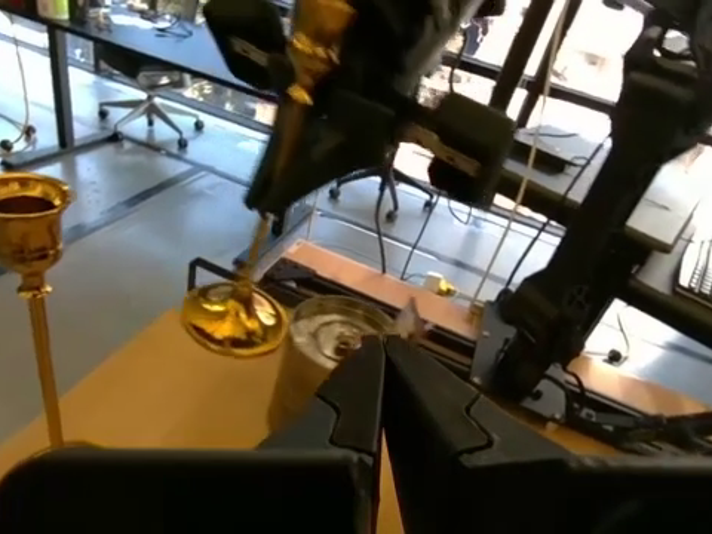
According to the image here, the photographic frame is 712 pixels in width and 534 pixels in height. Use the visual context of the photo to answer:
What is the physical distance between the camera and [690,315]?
0.851 meters

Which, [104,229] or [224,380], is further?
[104,229]

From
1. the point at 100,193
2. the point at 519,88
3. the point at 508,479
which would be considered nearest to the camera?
the point at 508,479

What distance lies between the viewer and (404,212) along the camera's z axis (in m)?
3.061

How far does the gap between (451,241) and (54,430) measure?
278.1 cm

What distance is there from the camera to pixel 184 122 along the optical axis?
3366mm

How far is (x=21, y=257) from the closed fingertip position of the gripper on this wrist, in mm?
142

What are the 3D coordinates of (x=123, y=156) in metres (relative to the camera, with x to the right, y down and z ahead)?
(-1.382, -0.656, 2.784)

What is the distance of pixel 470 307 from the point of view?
0.791 metres

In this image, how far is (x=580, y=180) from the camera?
39.32 inches

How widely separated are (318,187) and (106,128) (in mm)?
3232

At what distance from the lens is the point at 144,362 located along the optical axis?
35.6 centimetres

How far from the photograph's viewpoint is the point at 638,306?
90.9 centimetres

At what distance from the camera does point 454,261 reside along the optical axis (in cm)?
271.5

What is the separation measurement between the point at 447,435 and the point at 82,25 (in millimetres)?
2462

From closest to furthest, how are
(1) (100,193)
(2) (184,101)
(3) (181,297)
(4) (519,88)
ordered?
(4) (519,88) → (3) (181,297) → (1) (100,193) → (2) (184,101)

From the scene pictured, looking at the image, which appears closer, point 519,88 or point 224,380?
point 224,380

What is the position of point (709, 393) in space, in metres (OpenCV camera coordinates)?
(1.665, 0.600, 2.318)

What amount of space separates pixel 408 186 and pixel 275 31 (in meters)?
3.131

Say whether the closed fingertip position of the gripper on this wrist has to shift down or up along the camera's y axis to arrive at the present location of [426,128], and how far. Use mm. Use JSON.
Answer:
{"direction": "up", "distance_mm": 92}

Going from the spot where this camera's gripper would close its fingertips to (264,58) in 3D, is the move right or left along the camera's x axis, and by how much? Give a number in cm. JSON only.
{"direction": "left", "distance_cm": 5.9}

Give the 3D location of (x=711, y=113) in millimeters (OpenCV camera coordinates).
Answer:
(307, -133, 428)

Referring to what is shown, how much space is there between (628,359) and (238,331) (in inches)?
100.62

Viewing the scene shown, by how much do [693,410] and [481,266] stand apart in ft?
6.783

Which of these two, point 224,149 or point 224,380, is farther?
point 224,149

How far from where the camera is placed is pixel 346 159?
0.262m

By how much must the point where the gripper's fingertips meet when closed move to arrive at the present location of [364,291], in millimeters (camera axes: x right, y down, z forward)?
(6, 18, 642)
